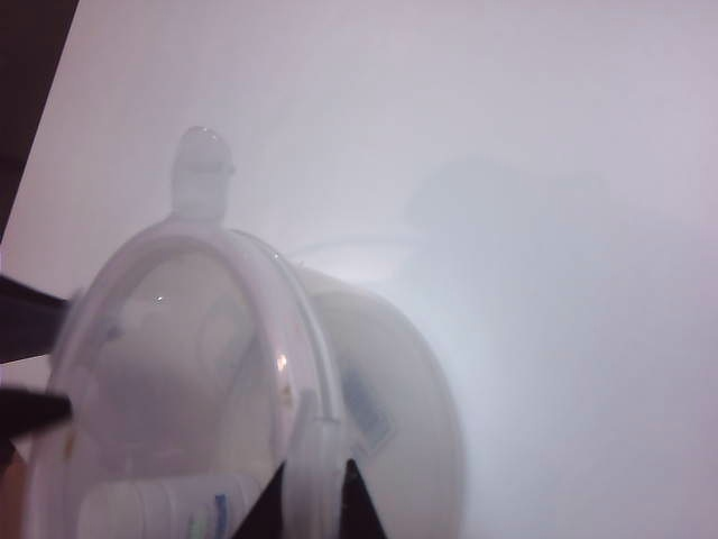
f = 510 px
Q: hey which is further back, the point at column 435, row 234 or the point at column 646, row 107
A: The point at column 435, row 234.
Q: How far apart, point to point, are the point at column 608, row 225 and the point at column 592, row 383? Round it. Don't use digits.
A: Five centimetres.
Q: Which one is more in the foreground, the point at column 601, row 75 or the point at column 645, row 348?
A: The point at column 645, row 348.
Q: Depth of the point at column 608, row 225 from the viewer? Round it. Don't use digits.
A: Fifteen centimetres.
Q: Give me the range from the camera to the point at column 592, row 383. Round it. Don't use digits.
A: Fifteen centimetres.
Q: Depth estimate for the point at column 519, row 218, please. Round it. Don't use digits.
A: Seventeen centimetres.
